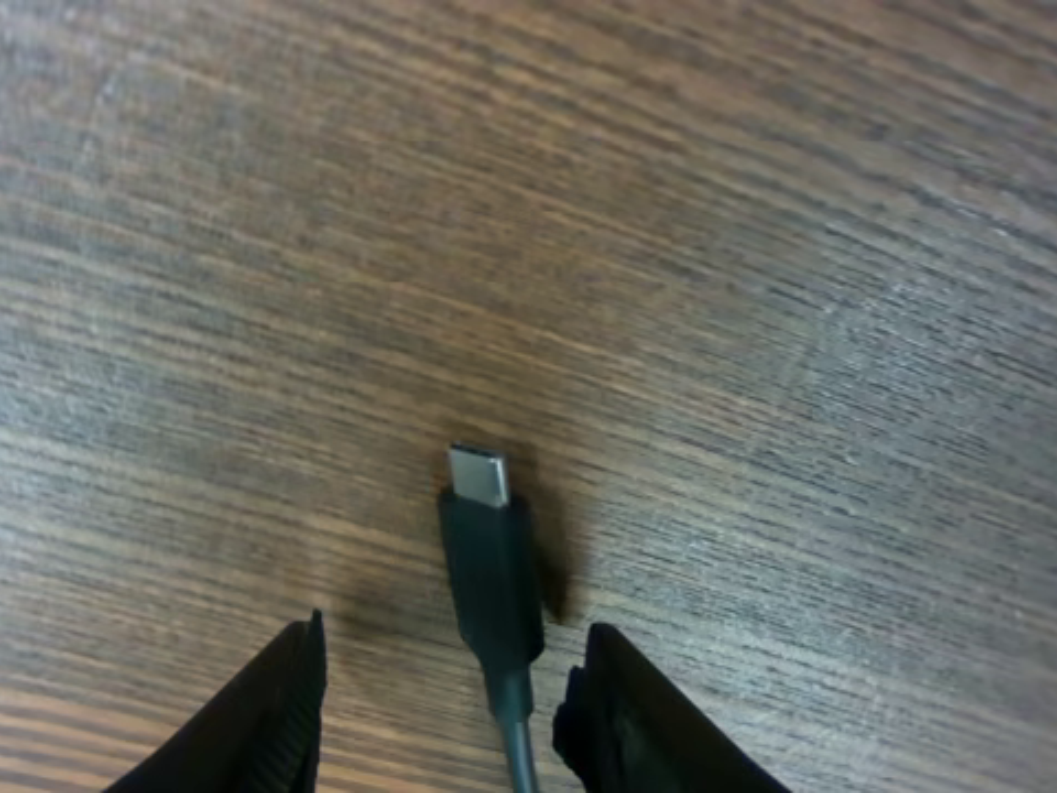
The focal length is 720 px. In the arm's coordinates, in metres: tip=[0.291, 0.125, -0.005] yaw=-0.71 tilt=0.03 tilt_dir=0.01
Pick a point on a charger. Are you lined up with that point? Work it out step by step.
Charger: pixel (494, 578)
Going straight down, the gripper lands at: (451, 631)
Offset right in the image ~ 0.006 m
Offset up in the image ~ 0.010 m
Image right, in the arm's axes = (cos(yaw), sin(yaw)) = (cos(-0.71), sin(-0.71)) = (0.758, -0.652)
Image up, in the arm's axes = (-sin(yaw), cos(yaw)) = (0.652, 0.758)
Move = offset right * image right + offset up * image up = 0.006 * (0.758, -0.652) + 0.010 * (0.652, 0.758) = (0.011, 0.004) m
Goal = tip + move = (0.291, 0.125) + (0.011, 0.004) = (0.302, 0.129) m
Length of the move = sqrt(0.011**2 + 0.004**2) = 0.012 m
Lined up (within 0.02 m)? 0.012 < 0.02, so yes
